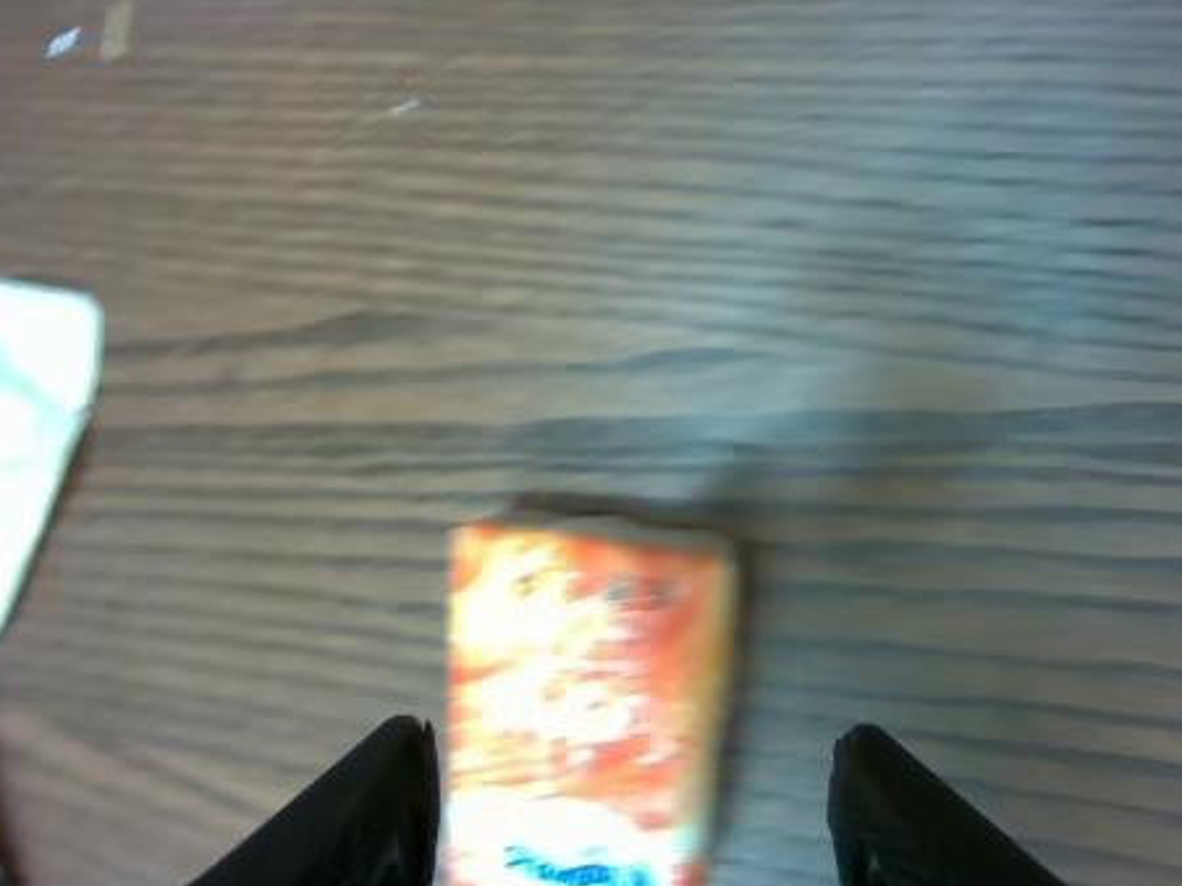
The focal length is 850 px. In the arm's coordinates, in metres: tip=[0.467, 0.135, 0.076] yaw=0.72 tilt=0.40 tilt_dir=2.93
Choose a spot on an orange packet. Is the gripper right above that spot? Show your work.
Orange packet: at (593, 598)
Spot straight below the gripper: (722, 615)
Error right in the image ≈ -0.023 m
Error up in the image ≈ 0.001 m
Image right, in the arm's axes = (cos(yaw), sin(yaw)) = (cos(0.72), sin(0.72)) = (0.752, 0.659)
Image up, in the arm's axes = (-sin(yaw), cos(yaw)) = (-0.659, 0.752)
Move = error right × image right + error up × image up = -0.023 × (0.752, 0.659) + 0.001 × (-0.659, 0.752) = (-0.018, -0.014) m
Target = tip + move = (0.467, 0.135) + (-0.018, -0.014) = (0.449, 0.121) m
Length of the move = √((-0.018)² + (-0.014)²) = 0.023 m
Lined up (within 0.02 m)? 0.023 ≥ 0.02, so no
